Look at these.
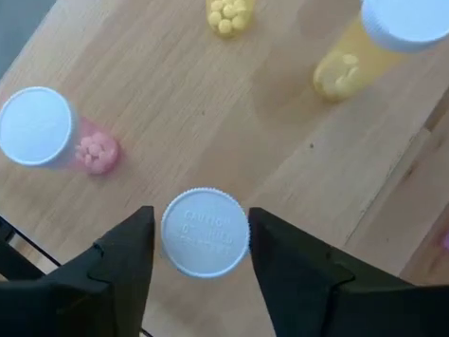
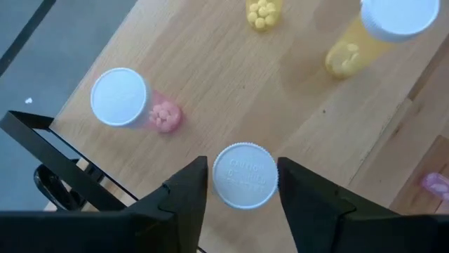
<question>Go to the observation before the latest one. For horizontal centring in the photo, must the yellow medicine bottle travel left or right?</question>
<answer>left</answer>
